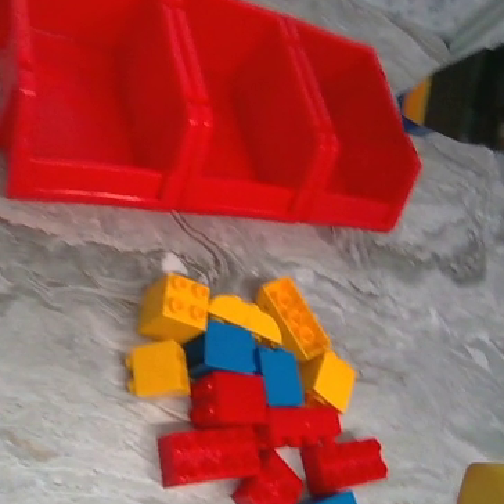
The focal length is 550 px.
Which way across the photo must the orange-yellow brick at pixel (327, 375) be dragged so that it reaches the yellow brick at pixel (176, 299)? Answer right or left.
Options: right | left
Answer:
left
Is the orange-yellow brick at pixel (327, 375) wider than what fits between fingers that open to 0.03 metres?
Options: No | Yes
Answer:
Yes
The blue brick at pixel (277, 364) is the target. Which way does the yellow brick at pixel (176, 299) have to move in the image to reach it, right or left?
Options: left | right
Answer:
right
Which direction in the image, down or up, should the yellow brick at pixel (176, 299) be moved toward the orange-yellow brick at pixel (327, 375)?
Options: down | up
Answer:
down
